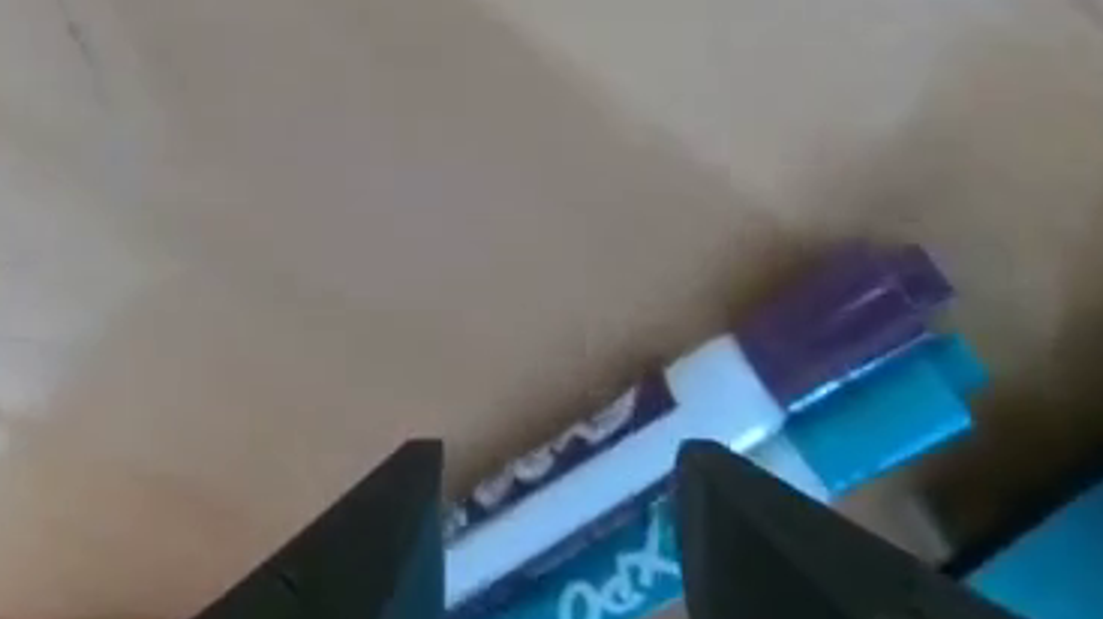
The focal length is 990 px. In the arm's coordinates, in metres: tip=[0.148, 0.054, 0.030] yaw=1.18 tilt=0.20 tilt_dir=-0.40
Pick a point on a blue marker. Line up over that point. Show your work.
Blue marker: at (870, 419)
Spot straight below the gripper: (555, 283)
Offset right in the image ≈ 0.046 m
Offset up in the image ≈ -0.015 m
Image right, in the arm's axes = (cos(yaw), sin(yaw)) = (cos(1.18), sin(1.18)) = (0.381, 0.925)
Image up, in the arm's axes = (-sin(yaw), cos(yaw)) = (-0.925, 0.381)
Move = offset right * image right + offset up * image up = 0.046 * (0.381, 0.925) + (-0.015) * (-0.925, 0.381) = (0.031, 0.037) m
New position = tip + move = (0.148, 0.054) + (0.031, 0.037) = (0.179, 0.091) m
Length of the move = sqrt(0.031^2 + 0.037^2) = 0.048 m
Lined up before moving (within 0.02 m)? 0.048 >= 0.02, so no
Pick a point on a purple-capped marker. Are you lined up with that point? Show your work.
Purple-capped marker: at (734, 407)
Spot straight below the gripper: (555, 283)
Offset right in the image ≈ 0.027 m
Offset up in the image ≈ -0.015 m
Image right, in the arm's axes = (cos(yaw), sin(yaw)) = (cos(1.18), sin(1.18)) = (0.381, 0.925)
Image up, in the arm's axes = (-sin(yaw), cos(yaw)) = (-0.925, 0.381)
Move = offset right * image right + offset up * image up = 0.027 * (0.381, 0.925) + (-0.015) * (-0.925, 0.381) = (0.024, 0.019) m
New position = tip + move = (0.148, 0.054) + (0.024, 0.019) = (0.172, 0.073) m
Length of the move = sqrt(0.024^2 + 0.019^2) = 0.031 m
Lined up (within 0.02 m)? 0.031 >= 0.02, so no
